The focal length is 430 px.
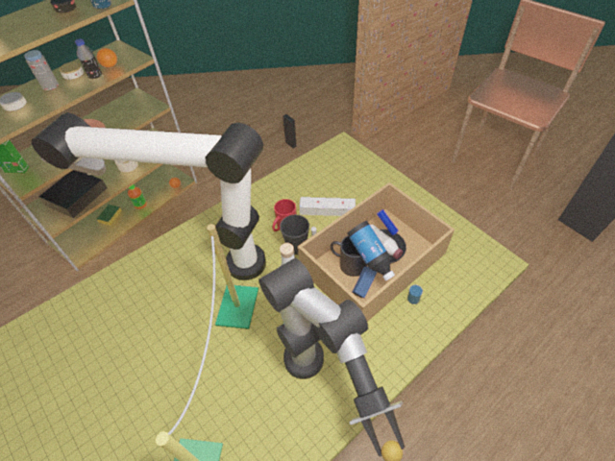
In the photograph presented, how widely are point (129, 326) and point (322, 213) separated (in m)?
0.67

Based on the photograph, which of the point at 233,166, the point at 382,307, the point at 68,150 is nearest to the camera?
the point at 233,166

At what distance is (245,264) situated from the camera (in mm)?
1270

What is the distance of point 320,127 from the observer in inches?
114.77

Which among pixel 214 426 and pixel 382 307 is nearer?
pixel 214 426

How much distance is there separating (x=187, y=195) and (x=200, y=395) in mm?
1650

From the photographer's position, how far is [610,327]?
1.94m

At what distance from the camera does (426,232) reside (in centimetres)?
134.1

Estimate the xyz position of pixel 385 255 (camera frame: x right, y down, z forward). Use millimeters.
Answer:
(212, 69, 1151)

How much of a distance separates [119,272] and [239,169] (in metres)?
0.65

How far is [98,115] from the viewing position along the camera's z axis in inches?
85.55

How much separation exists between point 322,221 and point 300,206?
0.09 meters

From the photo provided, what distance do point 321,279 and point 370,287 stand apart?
155 mm

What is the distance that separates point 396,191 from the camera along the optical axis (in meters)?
1.35

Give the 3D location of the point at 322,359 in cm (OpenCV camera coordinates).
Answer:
(3.9, 33.1, 110.0)

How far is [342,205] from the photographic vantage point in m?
1.42

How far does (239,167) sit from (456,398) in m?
1.43

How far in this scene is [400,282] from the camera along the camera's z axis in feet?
3.88

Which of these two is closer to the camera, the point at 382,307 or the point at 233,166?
the point at 233,166

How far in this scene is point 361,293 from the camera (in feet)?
3.98

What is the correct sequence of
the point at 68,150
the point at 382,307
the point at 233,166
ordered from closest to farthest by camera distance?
the point at 233,166 < the point at 68,150 < the point at 382,307

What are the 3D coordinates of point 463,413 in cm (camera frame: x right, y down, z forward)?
(64.4, 75.4, 174.0)
